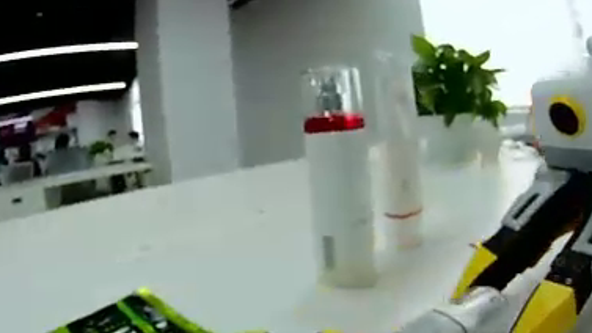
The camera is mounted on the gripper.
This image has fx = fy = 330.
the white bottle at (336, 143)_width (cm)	4
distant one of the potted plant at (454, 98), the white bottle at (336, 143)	potted plant
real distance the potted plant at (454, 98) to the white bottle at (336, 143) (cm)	73
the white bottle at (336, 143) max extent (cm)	16
